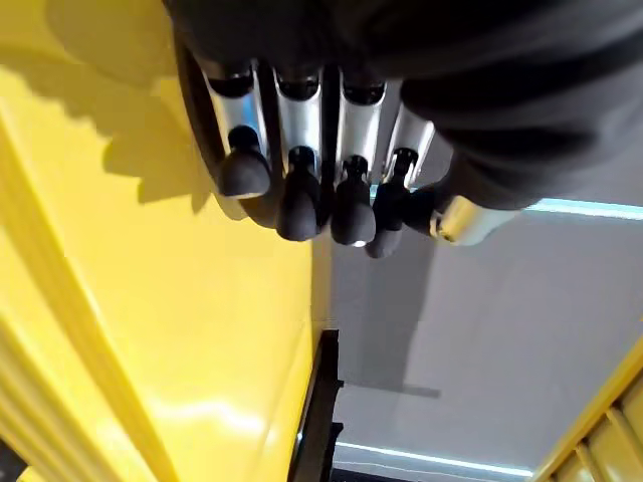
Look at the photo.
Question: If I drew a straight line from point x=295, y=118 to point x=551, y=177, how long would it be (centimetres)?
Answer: 6.7 cm.

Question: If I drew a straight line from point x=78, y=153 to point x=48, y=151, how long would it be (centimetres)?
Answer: 0.8 cm.

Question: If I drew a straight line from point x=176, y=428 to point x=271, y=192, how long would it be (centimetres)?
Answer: 12.5 cm.

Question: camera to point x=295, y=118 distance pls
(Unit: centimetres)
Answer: 9.3 cm.

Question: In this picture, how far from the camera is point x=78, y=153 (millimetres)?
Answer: 89 mm.

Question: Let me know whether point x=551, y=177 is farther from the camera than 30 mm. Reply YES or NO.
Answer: YES.

